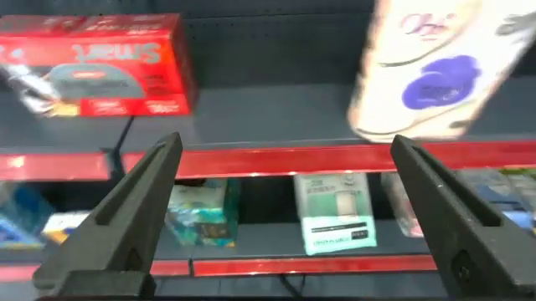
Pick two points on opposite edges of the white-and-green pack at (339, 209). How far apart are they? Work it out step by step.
Physical size ≈ 17.1 cm
Edges: (300, 215), (370, 206)
Apparent size = √((370 − 300)² + (215 − 206)²) = 71 px
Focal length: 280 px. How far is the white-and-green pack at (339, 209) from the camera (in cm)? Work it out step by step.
Depth = focal length × physical size ÷ apparent size = 280 × 17.1 ÷ 71 = 67.4 cm
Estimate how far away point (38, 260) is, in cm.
63.9
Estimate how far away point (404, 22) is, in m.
0.256
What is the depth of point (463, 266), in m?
0.085
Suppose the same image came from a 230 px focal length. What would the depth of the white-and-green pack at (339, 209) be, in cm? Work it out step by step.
Depth = focal length × physical size ÷ apparent size = 230 × 17.1 ÷ 71 = 55.4 cm
